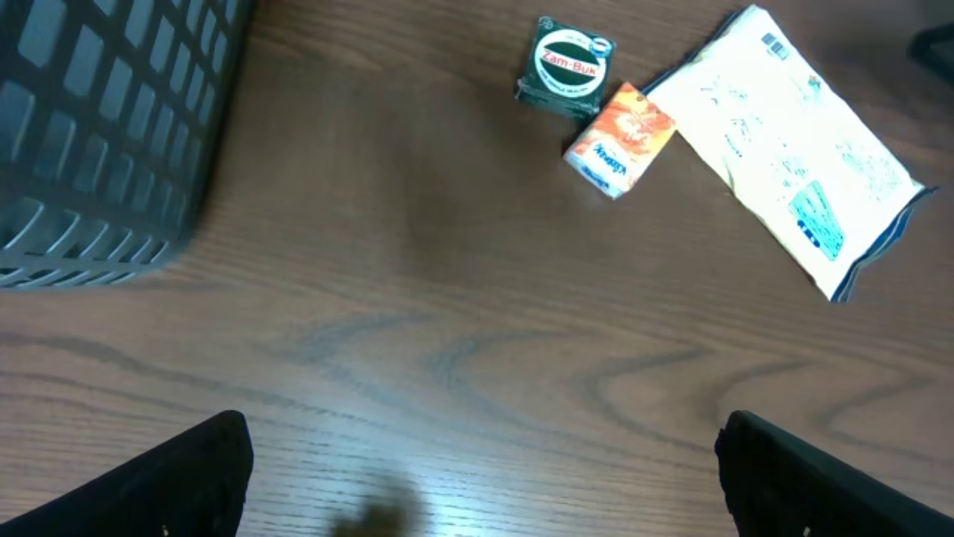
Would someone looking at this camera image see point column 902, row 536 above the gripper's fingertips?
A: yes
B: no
B
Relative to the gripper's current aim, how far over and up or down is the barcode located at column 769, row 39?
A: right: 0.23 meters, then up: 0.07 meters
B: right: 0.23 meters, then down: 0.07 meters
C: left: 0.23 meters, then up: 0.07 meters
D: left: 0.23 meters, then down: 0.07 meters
A
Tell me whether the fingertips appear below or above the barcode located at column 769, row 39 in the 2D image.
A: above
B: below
B
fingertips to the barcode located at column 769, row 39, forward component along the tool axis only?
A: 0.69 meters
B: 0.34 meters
B
